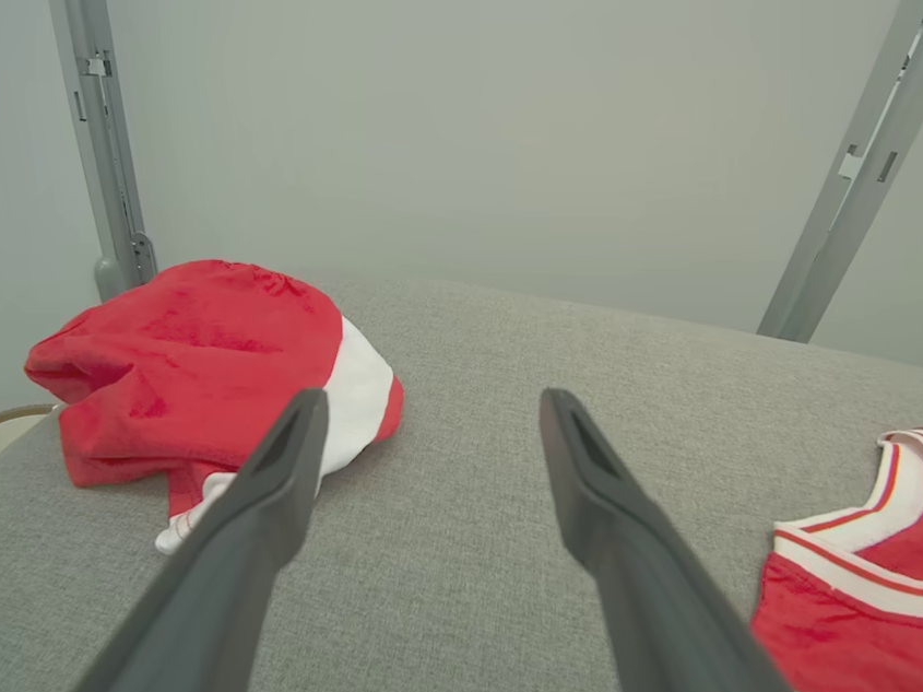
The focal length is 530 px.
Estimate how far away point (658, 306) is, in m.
0.75
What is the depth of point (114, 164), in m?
0.77
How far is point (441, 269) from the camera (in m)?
0.79
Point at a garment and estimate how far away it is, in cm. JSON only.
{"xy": [178, 364], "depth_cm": 26.9}
